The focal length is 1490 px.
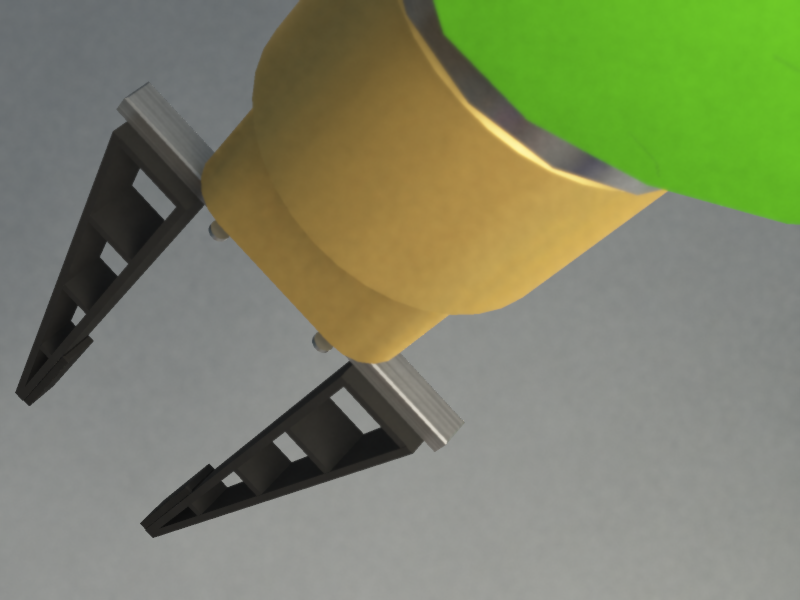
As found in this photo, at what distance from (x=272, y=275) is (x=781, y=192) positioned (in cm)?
13.4

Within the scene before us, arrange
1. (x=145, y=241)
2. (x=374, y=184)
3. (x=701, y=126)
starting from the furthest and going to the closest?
(x=145, y=241) → (x=374, y=184) → (x=701, y=126)

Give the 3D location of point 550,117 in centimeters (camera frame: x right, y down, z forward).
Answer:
(2.3, -2.8, 22.6)

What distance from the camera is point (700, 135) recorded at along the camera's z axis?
0.22 metres

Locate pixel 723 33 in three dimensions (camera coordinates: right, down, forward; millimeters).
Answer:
(42, -35, 194)

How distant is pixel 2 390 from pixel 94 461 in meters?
0.05

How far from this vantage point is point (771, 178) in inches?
8.76

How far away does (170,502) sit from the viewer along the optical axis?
16.53 inches

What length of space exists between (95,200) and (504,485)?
10.15 inches

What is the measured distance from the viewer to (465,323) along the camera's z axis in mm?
593

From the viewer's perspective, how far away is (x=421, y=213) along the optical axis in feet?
0.85

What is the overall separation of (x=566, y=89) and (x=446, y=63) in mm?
26

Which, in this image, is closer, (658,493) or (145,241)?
(145,241)

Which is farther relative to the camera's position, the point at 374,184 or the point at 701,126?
the point at 374,184

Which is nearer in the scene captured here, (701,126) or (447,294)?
(701,126)

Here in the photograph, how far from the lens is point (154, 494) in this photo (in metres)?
0.57

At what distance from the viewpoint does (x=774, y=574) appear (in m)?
0.56

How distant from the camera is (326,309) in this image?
0.32 m

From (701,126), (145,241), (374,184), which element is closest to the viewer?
(701,126)

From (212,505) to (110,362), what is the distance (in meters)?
0.19

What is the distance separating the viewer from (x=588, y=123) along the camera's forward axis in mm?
224

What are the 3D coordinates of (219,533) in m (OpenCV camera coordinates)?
(-0.068, 0.088, 0.561)
